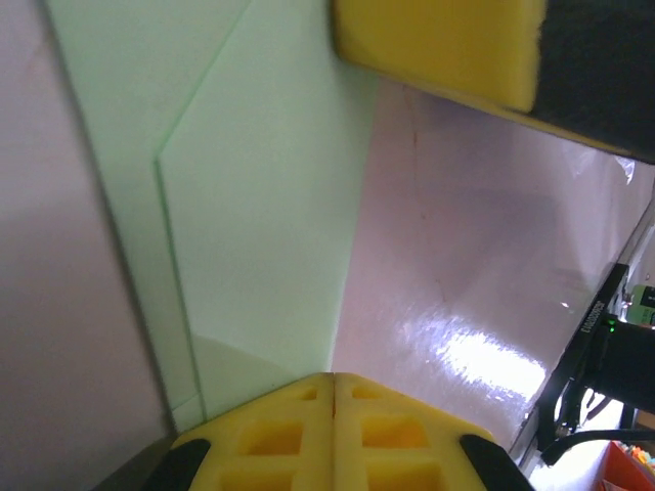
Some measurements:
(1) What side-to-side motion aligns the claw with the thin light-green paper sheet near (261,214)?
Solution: Compared with the fingertips, the thin light-green paper sheet near (261,214) sits off to the side by 1.4 cm to the left.
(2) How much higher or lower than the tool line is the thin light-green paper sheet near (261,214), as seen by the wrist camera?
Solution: To bring the jaws onto the thin light-green paper sheet near (261,214) vertically in the wrist view, the gripper should travel 4.4 cm up.
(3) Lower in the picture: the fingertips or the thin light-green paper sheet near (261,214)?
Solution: The fingertips are lower in the picture.
